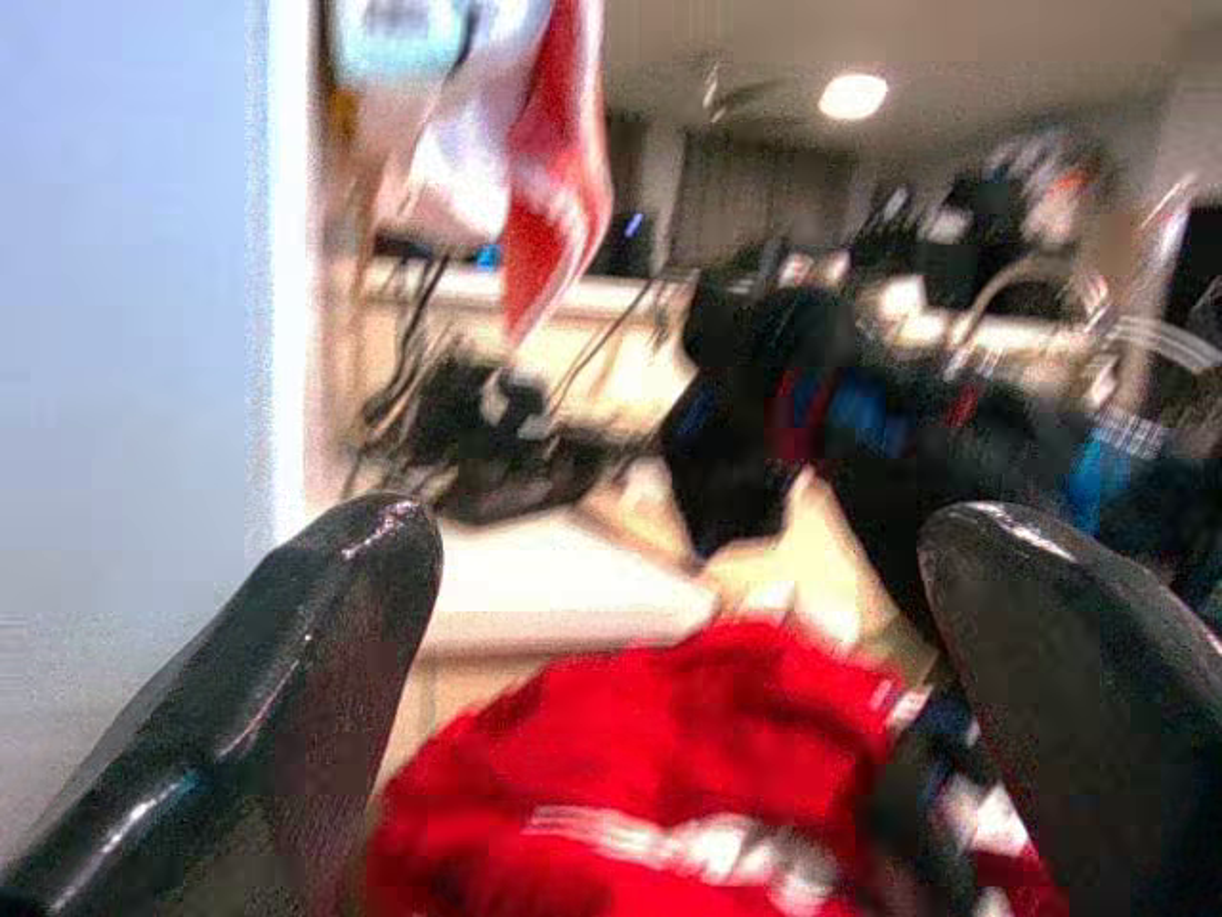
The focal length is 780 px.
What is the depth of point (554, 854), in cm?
31.5
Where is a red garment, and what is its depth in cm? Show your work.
Location: (558, 138)
Endpoints: (511, 167), (608, 176)
Span in the image = √((608 − 511)² + (176 − 167)²) = 97 px
Real span ≈ 4.6 cm
Distance from the camera = focal length × real span ÷ span in the image = 780 × 4.6 ÷ 97 = 37.0 cm
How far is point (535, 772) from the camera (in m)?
0.367
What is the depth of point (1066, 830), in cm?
7.6
